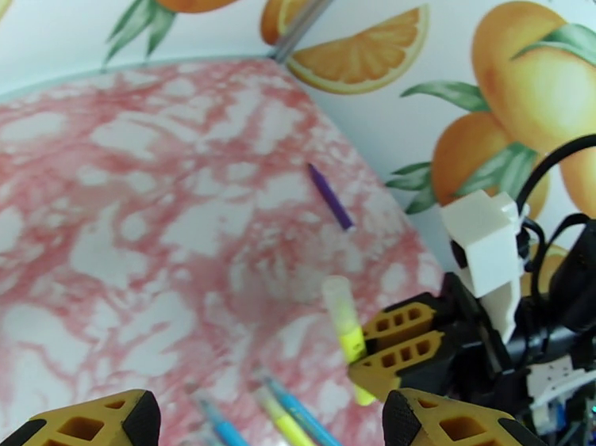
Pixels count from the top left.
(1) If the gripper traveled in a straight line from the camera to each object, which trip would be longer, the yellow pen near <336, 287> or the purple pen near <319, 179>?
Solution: the purple pen
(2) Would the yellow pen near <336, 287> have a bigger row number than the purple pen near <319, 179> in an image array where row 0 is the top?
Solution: yes
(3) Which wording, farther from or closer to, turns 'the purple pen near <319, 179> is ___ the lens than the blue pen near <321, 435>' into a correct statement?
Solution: farther from
